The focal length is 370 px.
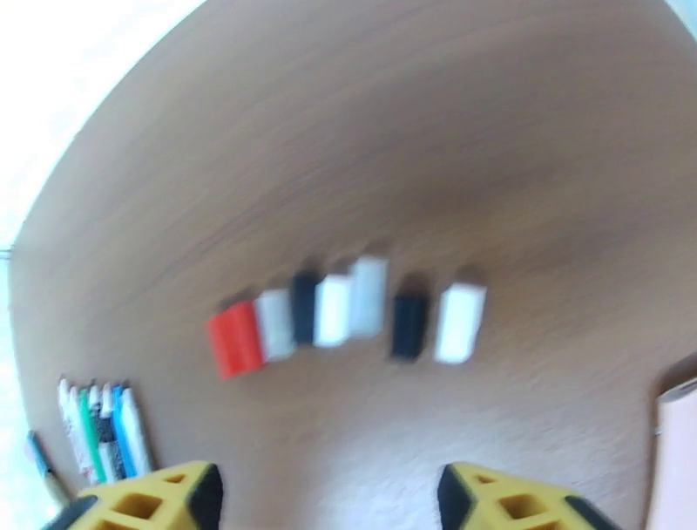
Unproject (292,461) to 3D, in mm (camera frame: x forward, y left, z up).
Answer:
(211, 30, -106)

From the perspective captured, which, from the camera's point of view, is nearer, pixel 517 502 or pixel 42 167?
pixel 517 502

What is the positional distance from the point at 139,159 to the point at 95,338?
189mm

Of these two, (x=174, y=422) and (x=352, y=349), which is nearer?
(x=352, y=349)

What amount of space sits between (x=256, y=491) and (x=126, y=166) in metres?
0.306

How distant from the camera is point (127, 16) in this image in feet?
0.856

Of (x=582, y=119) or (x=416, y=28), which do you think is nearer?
(x=582, y=119)

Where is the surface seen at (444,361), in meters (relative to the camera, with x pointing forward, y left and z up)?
(0.173, -0.051, -0.034)

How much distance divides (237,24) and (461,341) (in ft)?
0.969

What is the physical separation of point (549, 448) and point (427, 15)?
255 mm

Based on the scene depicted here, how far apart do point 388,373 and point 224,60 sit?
0.262 m

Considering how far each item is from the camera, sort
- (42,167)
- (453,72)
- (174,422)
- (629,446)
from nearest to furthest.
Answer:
(629,446) → (453,72) → (174,422) → (42,167)

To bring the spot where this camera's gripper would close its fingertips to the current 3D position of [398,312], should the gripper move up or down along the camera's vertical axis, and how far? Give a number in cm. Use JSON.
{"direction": "up", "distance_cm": 3.9}

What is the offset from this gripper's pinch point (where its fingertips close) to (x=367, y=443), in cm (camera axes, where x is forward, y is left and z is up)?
(10.1, -1.3, -3.5)

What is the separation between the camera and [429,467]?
0.574ft

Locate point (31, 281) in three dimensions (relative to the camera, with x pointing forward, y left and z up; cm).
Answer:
(44.2, 51.6, 1.5)

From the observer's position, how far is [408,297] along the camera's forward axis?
168mm

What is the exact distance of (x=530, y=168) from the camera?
0.502ft

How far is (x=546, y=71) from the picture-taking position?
5.66 inches

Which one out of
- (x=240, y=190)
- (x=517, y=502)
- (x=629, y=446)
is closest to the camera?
(x=517, y=502)

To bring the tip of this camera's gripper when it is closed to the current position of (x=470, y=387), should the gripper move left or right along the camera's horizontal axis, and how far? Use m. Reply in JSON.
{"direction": "right", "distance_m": 0.061}

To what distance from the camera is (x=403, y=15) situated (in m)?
0.177

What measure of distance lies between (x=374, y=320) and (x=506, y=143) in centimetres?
11.2

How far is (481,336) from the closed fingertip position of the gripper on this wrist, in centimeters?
10.3

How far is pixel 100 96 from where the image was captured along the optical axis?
0.362 m

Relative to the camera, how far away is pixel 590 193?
14.0 centimetres

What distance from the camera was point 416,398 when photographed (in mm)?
179
